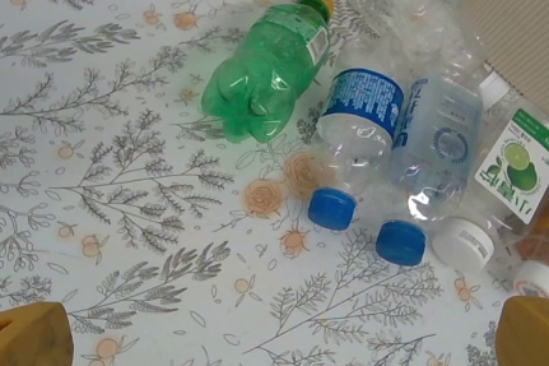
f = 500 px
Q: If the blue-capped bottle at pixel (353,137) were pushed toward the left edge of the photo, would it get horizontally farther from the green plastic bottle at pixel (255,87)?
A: No.
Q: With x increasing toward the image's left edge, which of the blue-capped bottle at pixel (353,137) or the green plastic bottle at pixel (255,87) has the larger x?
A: The green plastic bottle.
